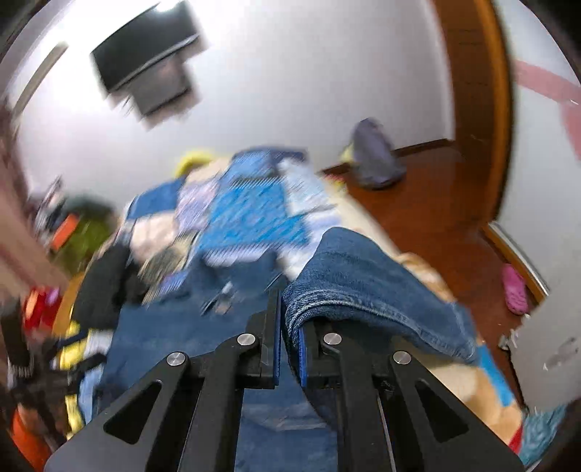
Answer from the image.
- I need to know which is nearer the camera, the spot at pixel 324,93 or the spot at pixel 125,336.
- The spot at pixel 125,336.
- Which is farther away in this picture, the spot at pixel 106,194 or the spot at pixel 382,223?
- The spot at pixel 106,194.
- Which is closer to the camera if you compare the spot at pixel 147,147 and the spot at pixel 254,257?
- The spot at pixel 254,257.
- distance from the spot at pixel 324,93 to the spot at pixel 147,147?
- 129 cm.
- Where along the depth axis is the spot at pixel 157,154, counting from the camera?
- 134 cm.
- So how far is the spot at pixel 254,257 from the spot at pixel 157,154?
- 140 cm.
